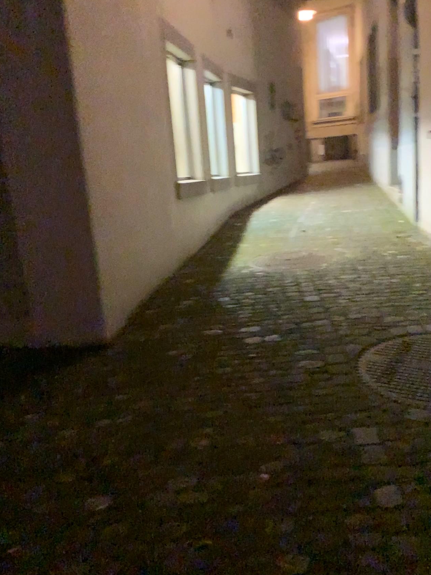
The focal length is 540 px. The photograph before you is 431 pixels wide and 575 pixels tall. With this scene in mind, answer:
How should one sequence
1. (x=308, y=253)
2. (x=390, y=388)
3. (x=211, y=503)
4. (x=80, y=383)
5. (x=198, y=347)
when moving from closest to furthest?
(x=211, y=503) → (x=390, y=388) → (x=80, y=383) → (x=198, y=347) → (x=308, y=253)

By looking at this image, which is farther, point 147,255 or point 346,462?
point 147,255

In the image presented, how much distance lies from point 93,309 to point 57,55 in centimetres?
138

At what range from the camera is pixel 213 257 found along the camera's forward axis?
486 cm

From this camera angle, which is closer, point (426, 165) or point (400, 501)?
point (400, 501)

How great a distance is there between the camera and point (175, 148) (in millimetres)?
4766

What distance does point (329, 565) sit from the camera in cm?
149

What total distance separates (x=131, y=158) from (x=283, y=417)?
2.22 metres

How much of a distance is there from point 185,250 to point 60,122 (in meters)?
2.15

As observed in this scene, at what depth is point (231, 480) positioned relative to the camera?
72.9 inches

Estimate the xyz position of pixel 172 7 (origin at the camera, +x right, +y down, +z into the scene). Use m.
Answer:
(-0.38, -2.49, 4.82)

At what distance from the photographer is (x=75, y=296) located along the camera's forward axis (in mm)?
3178

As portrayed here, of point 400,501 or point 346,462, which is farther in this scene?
point 346,462

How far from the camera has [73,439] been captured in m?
2.23

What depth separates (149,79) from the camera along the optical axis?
13.3 feet

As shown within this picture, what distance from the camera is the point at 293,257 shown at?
4.54 metres

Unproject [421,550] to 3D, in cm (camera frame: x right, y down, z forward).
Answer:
(56, 72, 148)

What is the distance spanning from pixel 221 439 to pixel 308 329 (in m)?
1.07

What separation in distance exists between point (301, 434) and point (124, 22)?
2.97 meters

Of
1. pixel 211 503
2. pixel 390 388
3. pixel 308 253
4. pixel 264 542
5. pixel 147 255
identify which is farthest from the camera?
pixel 308 253

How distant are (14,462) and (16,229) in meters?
1.55

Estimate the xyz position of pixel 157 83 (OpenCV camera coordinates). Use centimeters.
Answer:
(-45, -159, 423)

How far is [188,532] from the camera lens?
1657 mm
